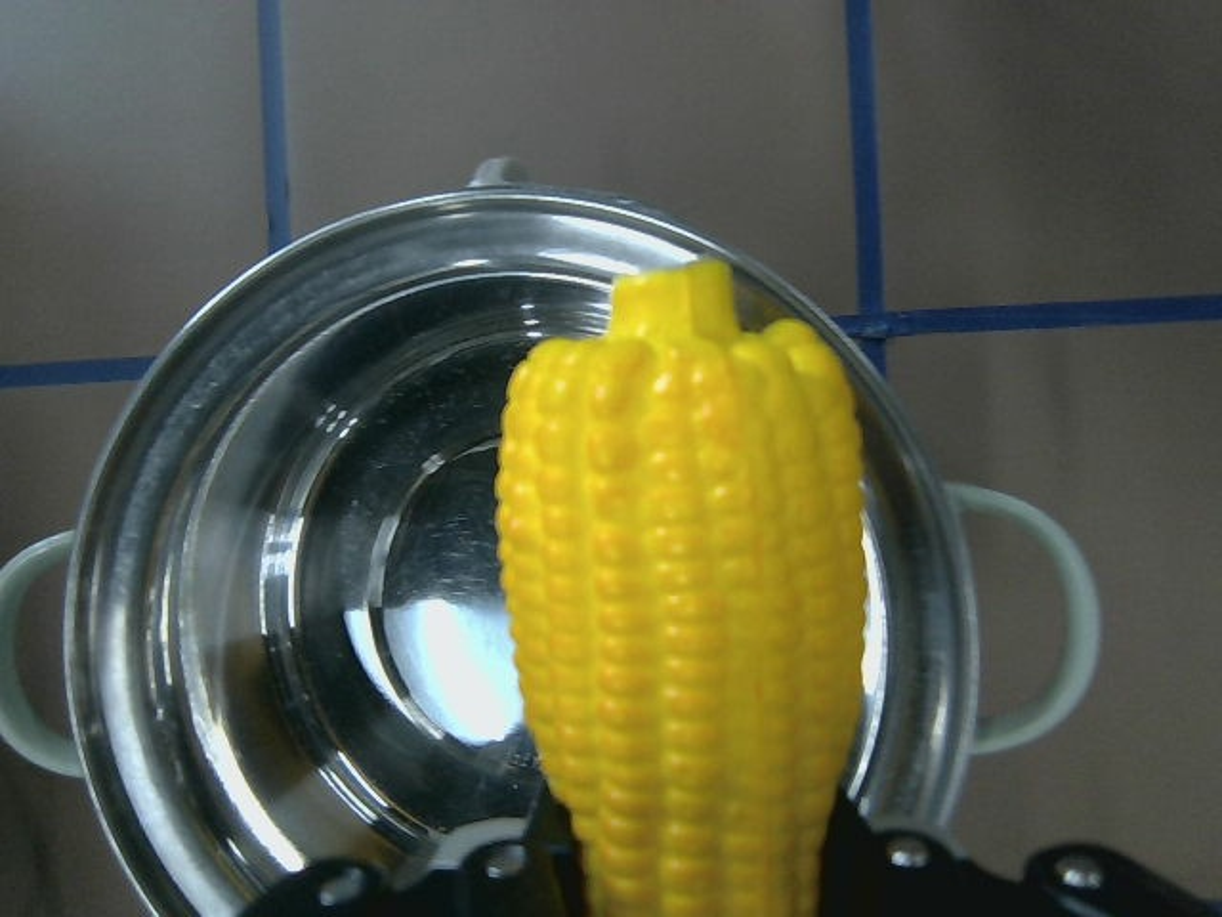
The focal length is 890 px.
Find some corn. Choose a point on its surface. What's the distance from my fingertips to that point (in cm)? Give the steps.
Where the fingertips would meet: at (680, 781), depth ≈ 16.0 cm
Corn: at (676, 612), depth ≈ 11.4 cm
Ahead = object depth - fingertip depth = 11.4 - 16.0 = -4.6 cm
Right of the fingertips ≈ -0.4 cm
Down from the fingertips ≈ -3.8 cm
Straight-line distance = sqrt(ahead^2 + right^2 + down^2) = sqrt((-4.6)^2 + (-0.4)^2 + (-3.8)^2) = 6.0 cm
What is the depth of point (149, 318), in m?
0.377
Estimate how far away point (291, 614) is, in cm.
30.4
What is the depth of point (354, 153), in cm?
37.2
